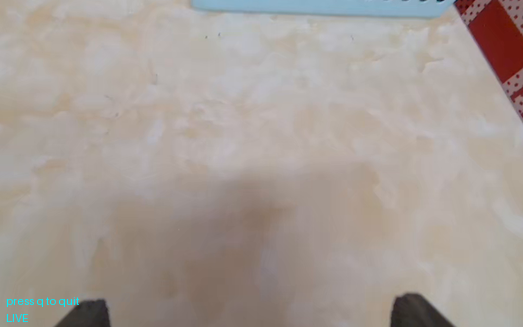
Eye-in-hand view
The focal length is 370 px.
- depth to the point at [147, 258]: 17 cm
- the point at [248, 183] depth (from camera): 19 cm
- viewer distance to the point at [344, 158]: 21 cm
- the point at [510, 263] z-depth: 21 cm
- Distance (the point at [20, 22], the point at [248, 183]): 15 cm
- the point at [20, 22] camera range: 19 cm
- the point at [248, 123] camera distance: 20 cm
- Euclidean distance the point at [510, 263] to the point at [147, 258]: 19 cm
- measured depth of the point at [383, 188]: 21 cm
